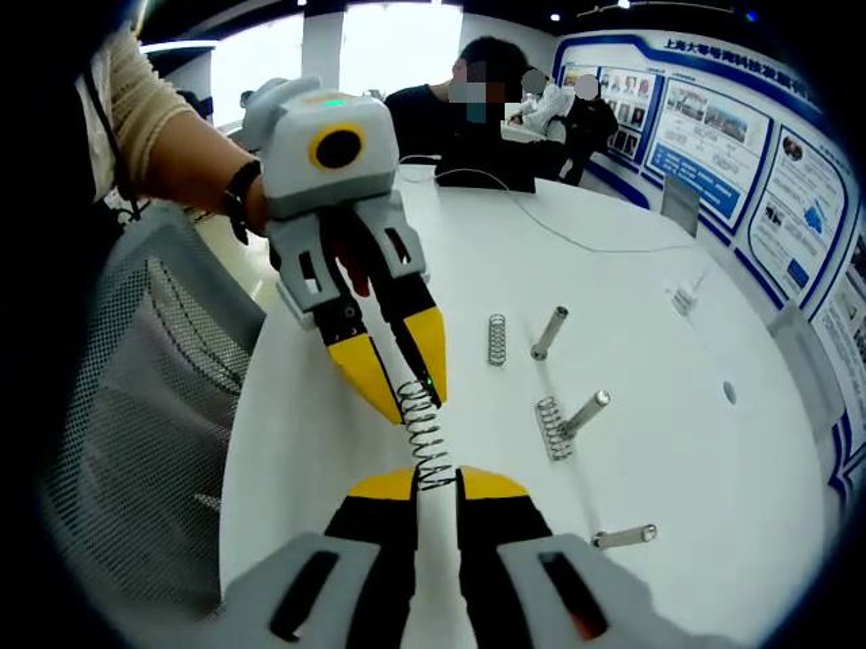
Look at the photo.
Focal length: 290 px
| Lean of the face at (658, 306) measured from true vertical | 90° |
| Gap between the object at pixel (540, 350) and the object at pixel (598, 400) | 0.070 metres |
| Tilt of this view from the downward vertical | 43° |
